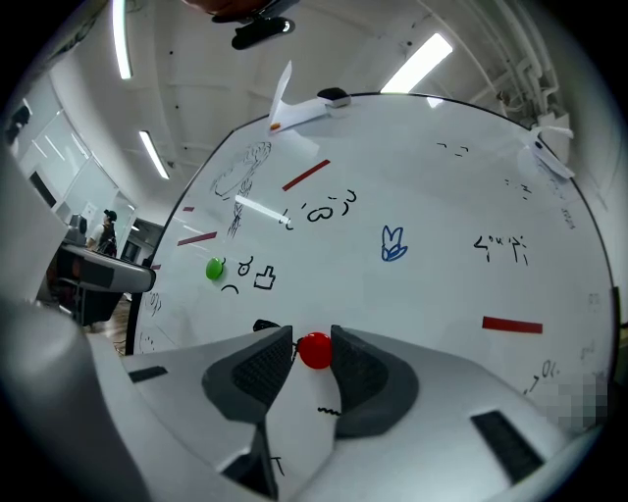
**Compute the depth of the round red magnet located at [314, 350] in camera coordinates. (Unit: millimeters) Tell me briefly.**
Close to 104 mm.

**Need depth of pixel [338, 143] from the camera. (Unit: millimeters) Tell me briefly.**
215 mm.

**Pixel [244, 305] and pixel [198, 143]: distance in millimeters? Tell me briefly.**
Just about 3909 mm.

